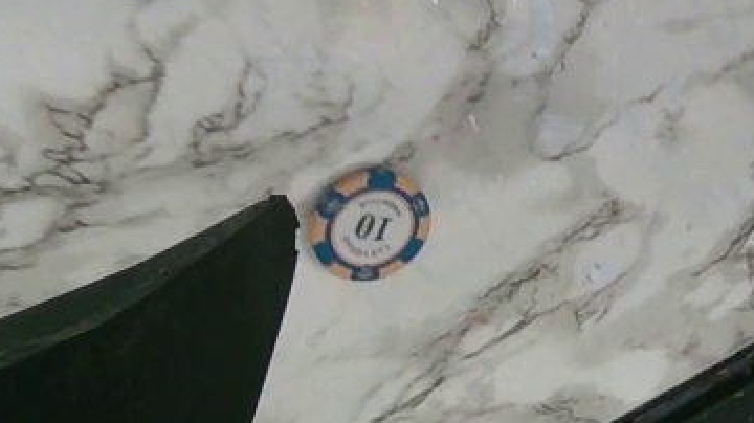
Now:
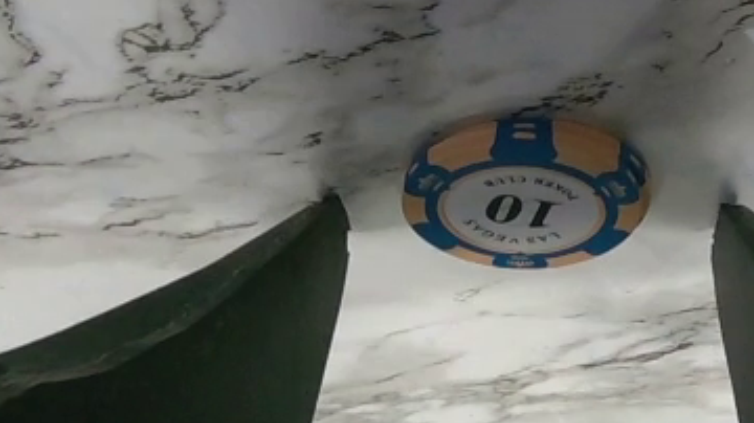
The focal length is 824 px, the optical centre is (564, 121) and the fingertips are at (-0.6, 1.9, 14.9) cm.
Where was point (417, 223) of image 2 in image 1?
[318, 242]
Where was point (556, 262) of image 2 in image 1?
[385, 272]
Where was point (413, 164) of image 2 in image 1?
[322, 199]
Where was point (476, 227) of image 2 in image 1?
[348, 243]
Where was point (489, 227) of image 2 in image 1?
[354, 242]
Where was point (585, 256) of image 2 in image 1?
[401, 264]
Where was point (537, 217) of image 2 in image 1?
[380, 232]
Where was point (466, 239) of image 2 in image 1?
[340, 255]
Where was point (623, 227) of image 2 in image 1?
[420, 236]
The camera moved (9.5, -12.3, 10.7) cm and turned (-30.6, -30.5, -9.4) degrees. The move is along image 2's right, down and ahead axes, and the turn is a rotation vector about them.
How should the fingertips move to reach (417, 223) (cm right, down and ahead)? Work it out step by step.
Match in image 1: (318, 242)
Lens distortion: small
With the camera's turn undone = (318, 242) rotated by (30.6, 30.5, 9.4) degrees = (798, -231)
Disparity in y = -231 - 223 = -454 px
Pixels from centre = -231 - 121 = -352 px
Depth = (focal length * move down - pixels from centre * move ahead) / disparity = (824 * (-12.3) - (-352) * 10.7) / (-454) = (-10135.2 - (-3766.4)) / (-454) = -6368.8 / (-454) = 14.0 cm
Right of the camera = (x - centre x) * depth / focal length = (417 - 564) * 14.0 / 824 = -2.5 cm
Down from the camera = (y - centre y) * depth / focal length = (223 - 121) * 14.0 / 824 = 1.7 cm
From the fingertips = (right, down, depth) - fingertips = (-2.5, 1.7, 14.0) - (-0.6, 1.9, 14.9) = (-1.9, -0.2, -0.9) cm
Is that point where the fingertips would close? yes
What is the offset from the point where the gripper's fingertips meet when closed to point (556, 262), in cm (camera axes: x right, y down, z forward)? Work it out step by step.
Match in image 1: (385, 272)
Lens distortion: small
With the camera's turn undone = (385, 272) rotated by (30.6, 30.5, 9.4) degrees = (864, -189)
Disparity in y = -189 - 262 = -451 px
Pixels from centre = -189 - 121 = -310 px
Depth = (focal length * move down - pixels from centre * move ahead) / disparity = (824 * (-12.3) - (-310) * 10.7) / (-451) = (-10135.2 - (-3317)) / (-451) = -6818.2 / (-451) = 15.1 cm
Right of the camera = (x - centre x) * depth / focal length = (556 - 564) * 15.1 / 824 = -0.1 cm
Down from the camera = (y - centre y) * depth / focal length = (262 - 121) * 15.1 / 824 = 2.6 cm
From the fingertips = (right, down, depth) - fingertips = (-0.1, 2.6, 15.1) - (-0.6, 1.9, 14.9) = (0.5, 0.7, 0.2) cm
Is that point where the fingertips would close? yes
